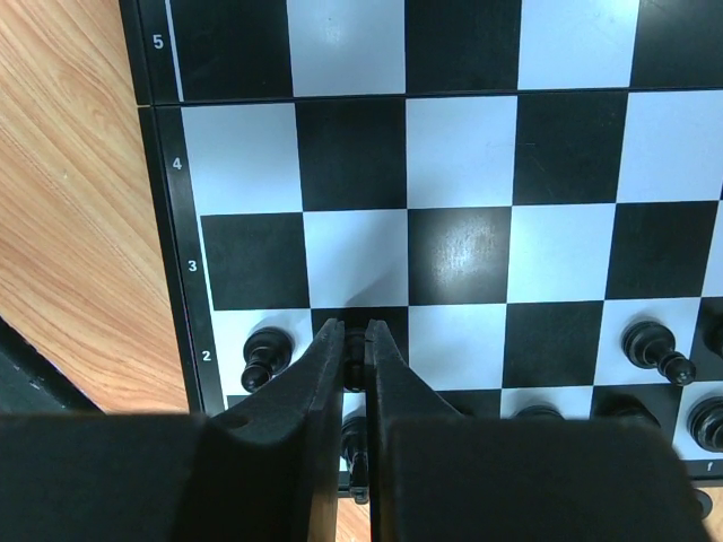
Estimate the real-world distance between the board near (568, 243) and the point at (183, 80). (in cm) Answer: 12.3
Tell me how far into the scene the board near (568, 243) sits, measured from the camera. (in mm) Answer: 147
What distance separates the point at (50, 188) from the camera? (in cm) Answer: 16.4
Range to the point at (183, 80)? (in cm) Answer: 13.7
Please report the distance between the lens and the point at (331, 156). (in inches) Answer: 5.6
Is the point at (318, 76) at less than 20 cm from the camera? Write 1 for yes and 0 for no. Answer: 1
